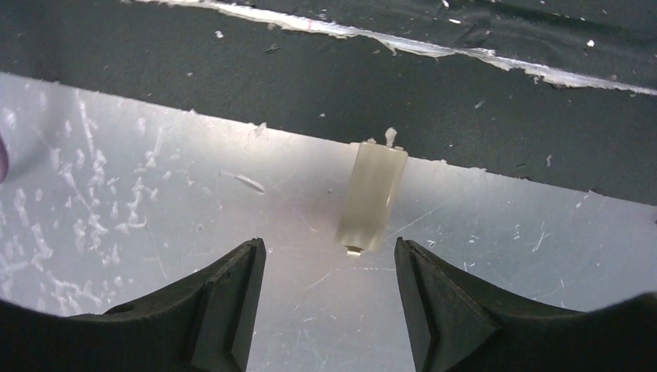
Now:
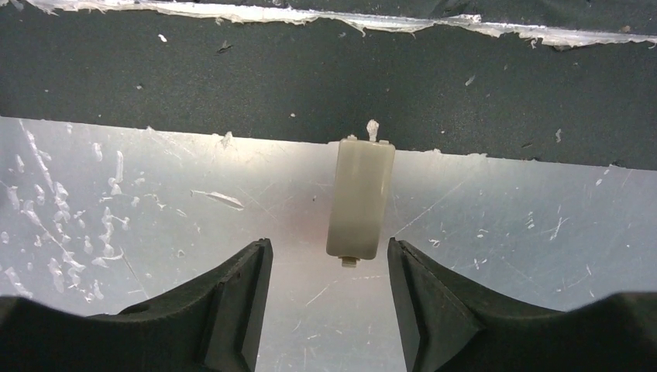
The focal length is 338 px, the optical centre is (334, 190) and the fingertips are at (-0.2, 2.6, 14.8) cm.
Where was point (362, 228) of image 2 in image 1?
[369, 223]
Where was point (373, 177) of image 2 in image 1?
[385, 179]
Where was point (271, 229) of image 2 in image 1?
[286, 215]
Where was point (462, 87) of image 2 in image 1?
[472, 109]
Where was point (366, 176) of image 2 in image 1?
[379, 177]
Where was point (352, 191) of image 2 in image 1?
[365, 189]
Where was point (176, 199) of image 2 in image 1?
[204, 177]
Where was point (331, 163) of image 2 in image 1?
[349, 162]
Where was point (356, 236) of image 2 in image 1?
[363, 230]
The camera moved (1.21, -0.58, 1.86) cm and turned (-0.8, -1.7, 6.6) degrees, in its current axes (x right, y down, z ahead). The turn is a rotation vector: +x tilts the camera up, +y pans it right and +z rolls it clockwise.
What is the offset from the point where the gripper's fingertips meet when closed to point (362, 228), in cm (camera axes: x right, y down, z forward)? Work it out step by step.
Same point in image 1: (369, 223)
Lens distortion: small
Corrected for the turn = (369, 223) rotated by (0.8, 1.7, -6.6) degrees = (382, 214)
Disparity in x = 382 - 362 = 20 px
Pixels from centre = 382 - 334 = 48 px
Depth = (focal length * move right - pixels from centre * move ahead) / disparity = (338 * 1.21 - 48 * 1.86) / 20 = (408.98 - 89.28) / 20 = 319.7 / 20 = 16.0 cm
Right of the camera = (x - centre x) * depth / focal length = (362 - 334) * 16.0 / 338 = 1.3 cm
Down from the camera = (y - centre y) * depth / focal length = (228 - 190) * 16.0 / 338 = 1.8 cm
From the fingertips = (right, down, depth) - fingertips = (1.3, 1.8, 16.0) - (-0.2, 2.6, 14.8) = (1.5, -0.8, 1.2) cm
Between the fingers? maybe
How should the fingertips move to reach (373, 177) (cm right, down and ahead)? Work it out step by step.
Same point in image 1: (385, 179)
Lens distortion: small
Corrected for the turn = (385, 179) rotated by (0.8, 1.7, -6.6) degrees = (393, 168)
Disparity in x = 393 - 373 = 20 px
Pixels from centre = 393 - 334 = 59 px
Depth = (focal length * move right - pixels from centre * move ahead) / disparity = (338 * 1.21 - 59 * 1.86) / 20 = (408.98 - 109.74) / 20 = 299.24 / 20 = 15.0 cm
Right of the camera = (x - centre x) * depth / focal length = (373 - 334) * 15.0 / 338 = 1.7 cm
Down from the camera = (y - centre y) * depth / focal length = (177 - 190) * 15.0 / 338 = -0.6 cm
From the fingertips = (right, down, depth) - fingertips = (1.7, -0.6, 15.0) - (-0.2, 2.6, 14.8) = (1.9, -3.2, 0.2) cm
Between the fingers? no
